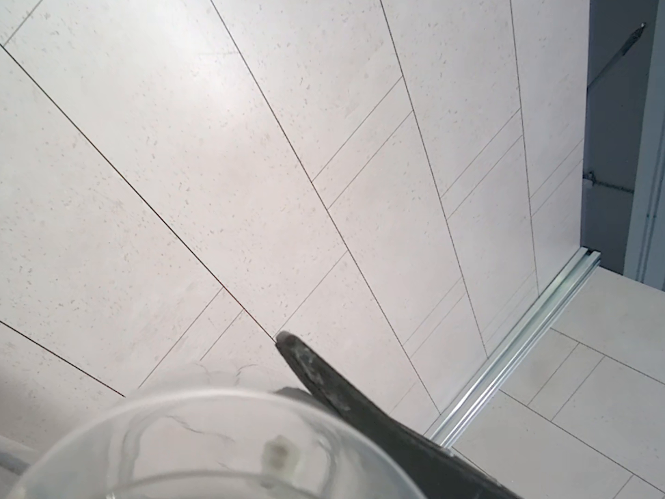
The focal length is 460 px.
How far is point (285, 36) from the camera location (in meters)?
0.37

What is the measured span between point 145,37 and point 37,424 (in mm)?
290

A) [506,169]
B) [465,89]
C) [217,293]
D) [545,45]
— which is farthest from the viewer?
[506,169]

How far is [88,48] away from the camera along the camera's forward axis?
0.907 ft

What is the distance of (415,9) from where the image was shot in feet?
1.48

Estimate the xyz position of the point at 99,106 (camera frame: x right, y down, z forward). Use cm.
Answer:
(-15.5, -9.0, 29.0)

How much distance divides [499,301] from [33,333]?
2.269ft

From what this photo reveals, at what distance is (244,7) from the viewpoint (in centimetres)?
34.0

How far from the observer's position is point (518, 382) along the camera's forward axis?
86.5 centimetres

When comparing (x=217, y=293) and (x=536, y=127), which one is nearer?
(x=217, y=293)

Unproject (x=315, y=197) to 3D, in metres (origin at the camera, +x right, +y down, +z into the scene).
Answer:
(-0.020, -0.044, 0.454)

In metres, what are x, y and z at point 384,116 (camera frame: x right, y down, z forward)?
(0.042, -0.114, 0.476)

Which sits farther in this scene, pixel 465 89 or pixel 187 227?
pixel 465 89

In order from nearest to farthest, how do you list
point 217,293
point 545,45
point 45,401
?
1. point 45,401
2. point 217,293
3. point 545,45

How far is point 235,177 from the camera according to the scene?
38.1cm

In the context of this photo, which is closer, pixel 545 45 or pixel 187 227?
pixel 187 227

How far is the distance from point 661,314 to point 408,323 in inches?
17.98

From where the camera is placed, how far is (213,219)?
0.38 meters

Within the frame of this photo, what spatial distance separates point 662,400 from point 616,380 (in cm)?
5.6

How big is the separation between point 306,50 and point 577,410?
698mm

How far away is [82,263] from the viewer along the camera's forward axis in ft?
1.02

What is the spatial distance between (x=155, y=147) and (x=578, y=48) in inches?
20.99

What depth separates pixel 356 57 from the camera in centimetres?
42.6
